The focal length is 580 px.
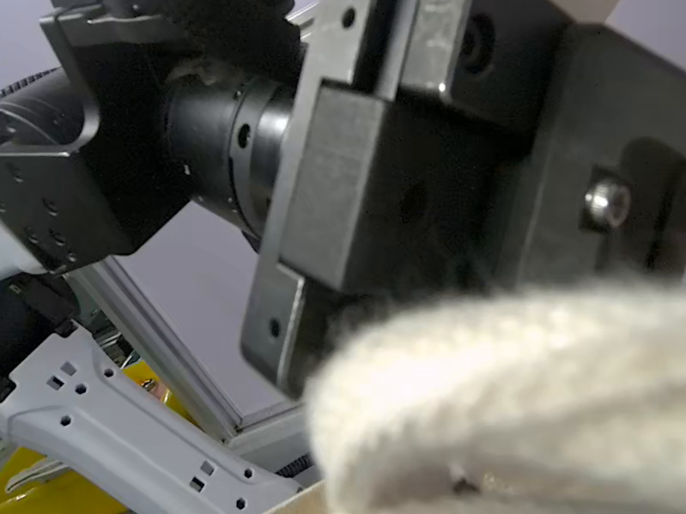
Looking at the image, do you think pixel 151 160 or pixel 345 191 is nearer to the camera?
pixel 345 191

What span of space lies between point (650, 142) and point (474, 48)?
0.099 feet

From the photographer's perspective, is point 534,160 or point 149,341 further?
point 149,341

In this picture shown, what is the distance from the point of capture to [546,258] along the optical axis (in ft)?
0.29

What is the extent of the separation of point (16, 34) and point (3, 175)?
0.50 metres

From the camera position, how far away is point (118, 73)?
168 mm

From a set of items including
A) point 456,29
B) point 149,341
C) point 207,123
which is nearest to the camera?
point 456,29

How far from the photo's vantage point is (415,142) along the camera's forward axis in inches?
3.26

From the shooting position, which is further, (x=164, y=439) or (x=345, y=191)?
(x=164, y=439)

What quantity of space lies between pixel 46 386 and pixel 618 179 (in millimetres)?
388

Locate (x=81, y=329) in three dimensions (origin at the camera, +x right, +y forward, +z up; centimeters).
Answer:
(-16.6, 41.1, -4.2)

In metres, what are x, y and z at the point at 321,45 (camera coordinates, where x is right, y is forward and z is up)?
(-0.003, 0.088, 0.031)

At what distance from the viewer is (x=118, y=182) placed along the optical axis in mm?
184

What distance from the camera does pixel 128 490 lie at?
39.4 centimetres

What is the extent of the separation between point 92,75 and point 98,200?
37 millimetres

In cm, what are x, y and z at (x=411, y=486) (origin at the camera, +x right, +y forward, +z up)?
(0.9, 7.3, -2.6)

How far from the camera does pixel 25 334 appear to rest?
0.39 metres

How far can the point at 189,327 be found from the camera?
2.510 ft

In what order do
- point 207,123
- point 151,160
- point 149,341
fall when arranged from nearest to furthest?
point 207,123 → point 151,160 → point 149,341

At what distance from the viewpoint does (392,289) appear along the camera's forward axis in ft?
0.29

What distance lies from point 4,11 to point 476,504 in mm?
685

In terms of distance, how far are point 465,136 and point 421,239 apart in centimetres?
1.7

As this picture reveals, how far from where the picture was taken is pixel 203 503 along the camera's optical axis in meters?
0.39
